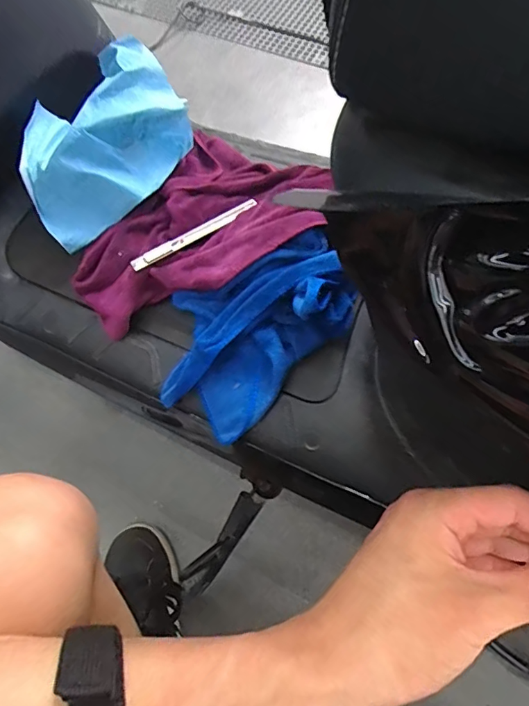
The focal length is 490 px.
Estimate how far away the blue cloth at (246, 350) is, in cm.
42.7
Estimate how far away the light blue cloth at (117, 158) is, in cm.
50.9
